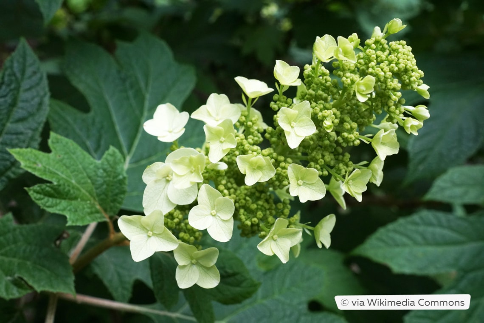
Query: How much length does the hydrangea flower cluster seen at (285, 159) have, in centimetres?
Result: About 17.9 centimetres.
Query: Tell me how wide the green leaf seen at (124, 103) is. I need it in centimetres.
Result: About 13.1 centimetres.
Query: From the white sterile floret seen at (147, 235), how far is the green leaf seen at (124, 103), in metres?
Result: About 0.216 metres.
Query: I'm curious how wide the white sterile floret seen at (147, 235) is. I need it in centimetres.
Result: About 3.3 centimetres.
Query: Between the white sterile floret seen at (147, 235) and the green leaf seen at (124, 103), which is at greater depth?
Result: The green leaf.
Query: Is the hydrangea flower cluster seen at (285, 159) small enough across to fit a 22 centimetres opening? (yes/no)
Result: Yes.
